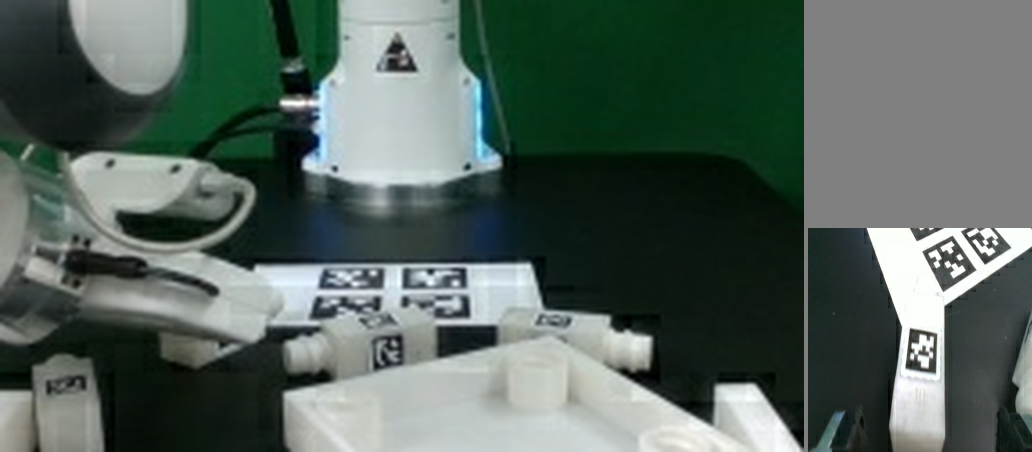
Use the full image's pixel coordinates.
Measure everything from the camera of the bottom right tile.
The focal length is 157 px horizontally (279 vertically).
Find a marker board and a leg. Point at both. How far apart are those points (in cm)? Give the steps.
Marker board: at (908, 253), depth ≈ 19.4 cm
Leg: at (920, 368), depth ≈ 9.7 cm
Gap in the image plane ≈ 7.1 cm
Depth gap = 19.4 - 9.7 = 9.7 cm
Distance = √(gap in the image plane² + depth gap²) = √(7.1² + 9.7²) = 12.0 cm
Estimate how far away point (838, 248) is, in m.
0.19
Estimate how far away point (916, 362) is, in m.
0.10
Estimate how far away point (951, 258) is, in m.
0.19
